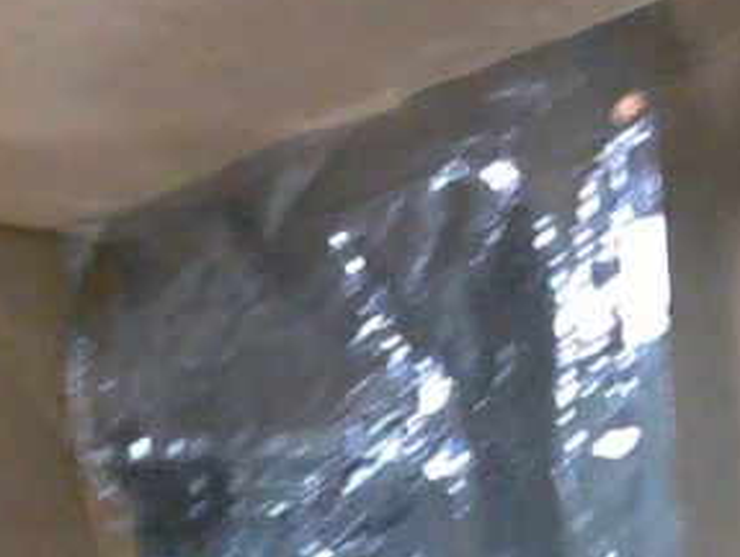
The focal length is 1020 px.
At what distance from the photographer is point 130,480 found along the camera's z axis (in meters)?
0.278

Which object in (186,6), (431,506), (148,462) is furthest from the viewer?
(148,462)

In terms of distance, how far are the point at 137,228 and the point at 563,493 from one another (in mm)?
132

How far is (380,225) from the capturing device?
229mm

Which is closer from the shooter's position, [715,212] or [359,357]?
[715,212]

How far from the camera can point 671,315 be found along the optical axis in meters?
0.188

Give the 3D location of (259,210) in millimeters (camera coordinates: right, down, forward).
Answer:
(-27, -16, 246)

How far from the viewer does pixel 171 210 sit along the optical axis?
0.257m

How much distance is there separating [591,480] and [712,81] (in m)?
0.078

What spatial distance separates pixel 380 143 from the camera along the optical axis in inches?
8.67

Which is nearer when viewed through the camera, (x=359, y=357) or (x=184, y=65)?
(x=184, y=65)

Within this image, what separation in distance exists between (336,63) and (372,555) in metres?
0.110

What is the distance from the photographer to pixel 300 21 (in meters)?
0.174

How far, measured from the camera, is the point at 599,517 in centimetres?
19.3

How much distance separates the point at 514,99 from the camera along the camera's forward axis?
0.203 meters

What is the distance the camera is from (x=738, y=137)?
18.3 cm

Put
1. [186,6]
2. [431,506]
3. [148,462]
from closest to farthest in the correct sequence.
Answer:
[186,6] → [431,506] → [148,462]

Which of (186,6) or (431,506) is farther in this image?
(431,506)

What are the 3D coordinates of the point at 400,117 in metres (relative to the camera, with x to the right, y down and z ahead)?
(0.006, -0.034, 0.214)

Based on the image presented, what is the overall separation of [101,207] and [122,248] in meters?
0.014

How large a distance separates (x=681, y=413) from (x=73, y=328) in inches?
6.65

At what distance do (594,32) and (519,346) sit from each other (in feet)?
0.209

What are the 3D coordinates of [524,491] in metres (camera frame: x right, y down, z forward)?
(0.031, 0.043, 0.204)
